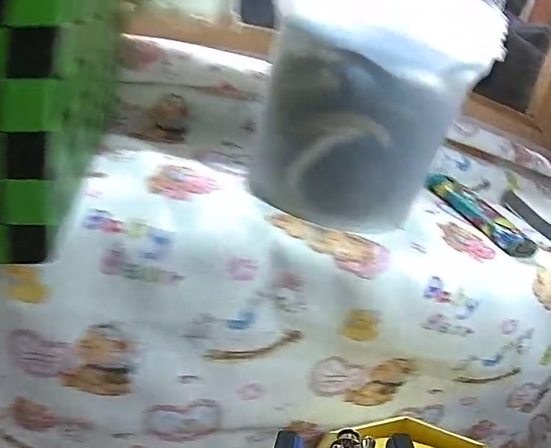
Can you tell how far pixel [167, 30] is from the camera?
23.2 cm
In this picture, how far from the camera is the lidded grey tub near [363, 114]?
15.8 cm
